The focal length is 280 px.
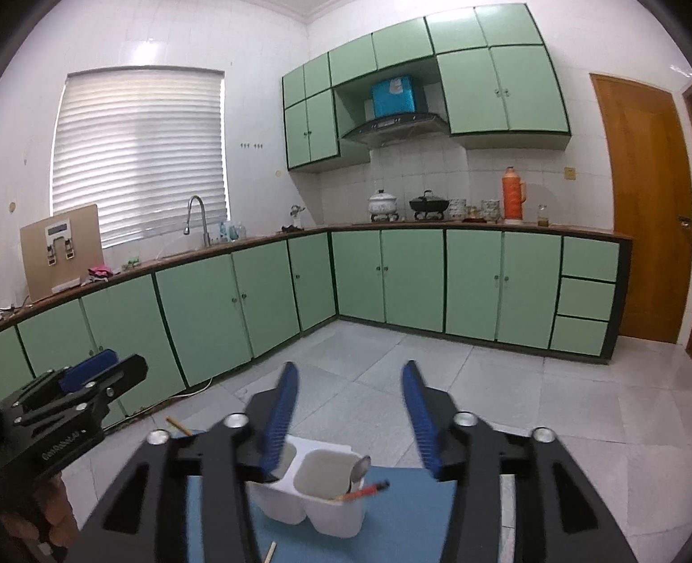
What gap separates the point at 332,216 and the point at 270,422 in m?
2.855

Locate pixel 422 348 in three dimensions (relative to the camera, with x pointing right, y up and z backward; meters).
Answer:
(0.496, -0.436, -1.710)

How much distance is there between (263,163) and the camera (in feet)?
7.360

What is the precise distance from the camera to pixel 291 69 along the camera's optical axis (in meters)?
2.282

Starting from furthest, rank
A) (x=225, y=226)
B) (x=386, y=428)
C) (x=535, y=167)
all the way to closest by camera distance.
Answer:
(x=225, y=226)
(x=535, y=167)
(x=386, y=428)

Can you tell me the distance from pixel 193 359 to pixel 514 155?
255.4 centimetres

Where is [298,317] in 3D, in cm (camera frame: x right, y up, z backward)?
(-34.9, -26.3, -199.1)

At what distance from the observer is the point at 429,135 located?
1.985 metres

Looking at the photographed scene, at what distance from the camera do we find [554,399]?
0.981 m

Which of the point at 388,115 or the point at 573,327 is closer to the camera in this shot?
the point at 573,327

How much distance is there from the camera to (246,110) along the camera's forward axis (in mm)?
2001

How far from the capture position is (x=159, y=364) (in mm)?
1192

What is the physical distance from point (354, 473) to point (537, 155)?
7.223ft

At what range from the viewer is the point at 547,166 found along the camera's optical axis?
4.852ft

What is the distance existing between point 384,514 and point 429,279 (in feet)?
5.265

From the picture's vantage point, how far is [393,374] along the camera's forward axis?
1.462 meters

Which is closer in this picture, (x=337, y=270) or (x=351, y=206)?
(x=337, y=270)
